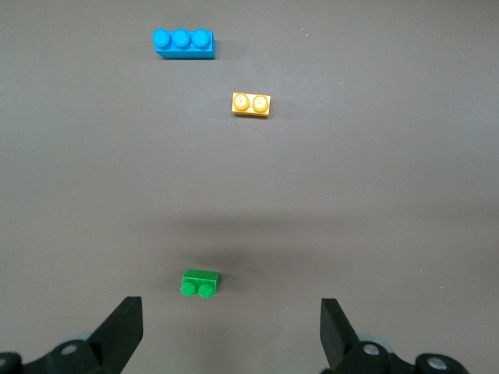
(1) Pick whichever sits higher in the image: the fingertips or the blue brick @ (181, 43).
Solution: The blue brick @ (181, 43) is higher in the image.
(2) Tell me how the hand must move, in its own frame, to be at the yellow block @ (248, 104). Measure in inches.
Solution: Using the gripper's own axes, the move from the fingertips to the yellow block @ (248, 104) is 0.1 inches right, 6.8 inches up and 13.5 inches forward.
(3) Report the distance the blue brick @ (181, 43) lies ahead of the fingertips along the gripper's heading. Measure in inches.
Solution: 13.1 inches forward.
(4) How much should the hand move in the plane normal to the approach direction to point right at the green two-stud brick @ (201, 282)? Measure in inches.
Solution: In the tool frame, pointing the fingers straight at the green two-stud brick @ (201, 282) calls for a shift of 3.2 inches left and 5.4 inches down.
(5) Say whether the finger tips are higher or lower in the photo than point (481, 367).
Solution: The finger tips are higher in the photo.
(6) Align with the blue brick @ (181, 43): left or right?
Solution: Easy: left.
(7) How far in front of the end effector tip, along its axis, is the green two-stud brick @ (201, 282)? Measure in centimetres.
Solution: 36.8 centimetres along the approach axis.
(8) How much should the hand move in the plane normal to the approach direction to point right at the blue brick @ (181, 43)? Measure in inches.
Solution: The alignment correction needed for the blue brick @ (181, 43) in the end effector's frame is 4.0 inches left and 10.5 inches up.
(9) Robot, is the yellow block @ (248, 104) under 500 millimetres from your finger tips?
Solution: Yes
